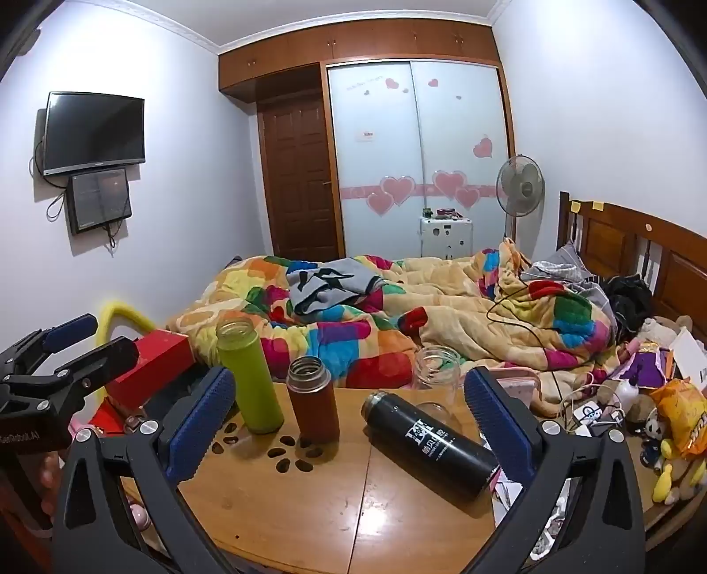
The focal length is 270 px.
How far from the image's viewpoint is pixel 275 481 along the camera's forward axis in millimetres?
290

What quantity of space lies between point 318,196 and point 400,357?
2.447 metres

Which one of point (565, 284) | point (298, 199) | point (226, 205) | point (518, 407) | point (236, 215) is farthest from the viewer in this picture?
point (298, 199)

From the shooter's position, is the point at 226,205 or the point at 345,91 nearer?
the point at 345,91

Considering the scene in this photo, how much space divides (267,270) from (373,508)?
111.3cm

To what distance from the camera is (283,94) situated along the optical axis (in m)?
2.335

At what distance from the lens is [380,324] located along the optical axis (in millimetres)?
739

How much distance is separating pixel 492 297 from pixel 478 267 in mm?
186

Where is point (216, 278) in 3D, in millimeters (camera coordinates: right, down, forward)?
(-603, -68, 1163)

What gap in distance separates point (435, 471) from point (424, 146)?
2.221 m

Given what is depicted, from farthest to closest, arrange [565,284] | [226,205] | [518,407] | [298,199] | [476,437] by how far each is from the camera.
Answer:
[298,199]
[226,205]
[565,284]
[476,437]
[518,407]

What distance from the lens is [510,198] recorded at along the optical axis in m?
1.464

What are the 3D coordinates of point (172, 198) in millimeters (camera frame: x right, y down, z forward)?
(-1214, -662, 1535)

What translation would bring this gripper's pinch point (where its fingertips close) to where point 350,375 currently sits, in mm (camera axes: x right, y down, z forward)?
(7, 162, 512)

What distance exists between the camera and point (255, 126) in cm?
251.7

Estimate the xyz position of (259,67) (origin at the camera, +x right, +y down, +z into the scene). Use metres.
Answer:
(-0.789, -2.020, 1.727)

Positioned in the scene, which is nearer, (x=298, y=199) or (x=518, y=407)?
(x=518, y=407)

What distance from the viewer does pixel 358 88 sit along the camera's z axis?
70.41 inches

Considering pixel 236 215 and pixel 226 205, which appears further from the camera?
pixel 236 215

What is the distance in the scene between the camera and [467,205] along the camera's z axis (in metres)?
2.019

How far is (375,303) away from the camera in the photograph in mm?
907

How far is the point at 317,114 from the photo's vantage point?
7.873 feet

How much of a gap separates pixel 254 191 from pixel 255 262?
74.77 inches

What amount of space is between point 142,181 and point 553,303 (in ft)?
6.807

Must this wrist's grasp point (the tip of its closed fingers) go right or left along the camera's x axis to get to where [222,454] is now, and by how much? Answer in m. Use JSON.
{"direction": "left", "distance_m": 0.189}

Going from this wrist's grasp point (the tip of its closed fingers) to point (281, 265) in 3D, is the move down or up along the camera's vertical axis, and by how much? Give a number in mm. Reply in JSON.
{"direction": "up", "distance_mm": 166}

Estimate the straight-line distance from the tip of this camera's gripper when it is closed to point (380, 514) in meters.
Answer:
0.251
